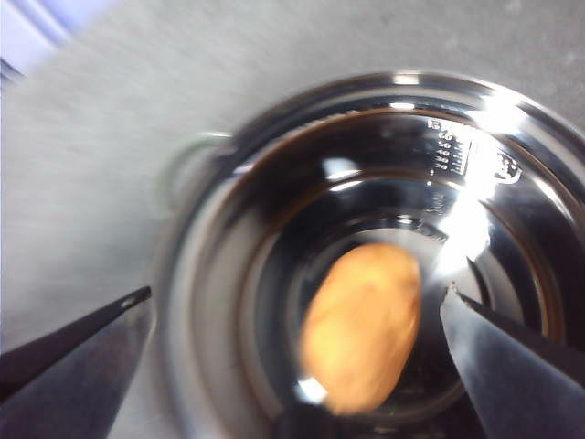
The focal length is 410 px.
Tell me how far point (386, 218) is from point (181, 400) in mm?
179

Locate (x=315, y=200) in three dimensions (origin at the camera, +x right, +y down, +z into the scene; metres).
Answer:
(0.011, -0.012, 0.287)

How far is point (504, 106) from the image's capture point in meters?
0.199

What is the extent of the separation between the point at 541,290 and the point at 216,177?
19.2 cm

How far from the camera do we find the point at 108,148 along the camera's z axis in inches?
17.63

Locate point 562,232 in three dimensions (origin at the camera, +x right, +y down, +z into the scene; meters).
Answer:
(0.128, 0.007, 0.203)

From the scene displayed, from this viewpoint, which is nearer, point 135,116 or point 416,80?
point 416,80

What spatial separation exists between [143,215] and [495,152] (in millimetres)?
316

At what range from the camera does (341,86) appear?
0.235 meters

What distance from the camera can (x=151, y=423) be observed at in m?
0.325

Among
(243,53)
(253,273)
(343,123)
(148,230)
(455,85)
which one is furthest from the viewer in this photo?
(243,53)

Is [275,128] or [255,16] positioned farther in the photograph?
[255,16]

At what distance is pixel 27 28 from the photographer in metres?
1.038

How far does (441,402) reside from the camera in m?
0.253

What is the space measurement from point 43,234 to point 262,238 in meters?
0.278

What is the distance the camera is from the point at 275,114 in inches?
9.56

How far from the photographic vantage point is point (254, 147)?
0.245m

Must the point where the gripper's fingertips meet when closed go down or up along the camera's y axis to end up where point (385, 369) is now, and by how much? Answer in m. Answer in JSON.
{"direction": "down", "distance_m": 0.051}

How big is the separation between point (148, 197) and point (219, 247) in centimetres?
19.3

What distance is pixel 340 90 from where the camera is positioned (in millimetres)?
235

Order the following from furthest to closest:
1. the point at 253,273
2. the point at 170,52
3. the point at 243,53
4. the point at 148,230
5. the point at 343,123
1. the point at 170,52
2. the point at 243,53
3. the point at 148,230
4. the point at 253,273
5. the point at 343,123

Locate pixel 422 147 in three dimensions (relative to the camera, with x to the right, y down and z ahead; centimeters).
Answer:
(7.3, -4.2, 24.6)

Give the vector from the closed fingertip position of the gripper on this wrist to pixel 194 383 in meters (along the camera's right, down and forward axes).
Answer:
(-0.052, 0.056, 0.071)

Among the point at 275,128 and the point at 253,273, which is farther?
the point at 253,273

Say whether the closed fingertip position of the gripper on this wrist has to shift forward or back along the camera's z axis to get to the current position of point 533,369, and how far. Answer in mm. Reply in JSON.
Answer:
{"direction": "back", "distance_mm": 43}

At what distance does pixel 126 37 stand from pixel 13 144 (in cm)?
18.5

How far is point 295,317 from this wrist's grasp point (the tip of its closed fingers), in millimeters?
160
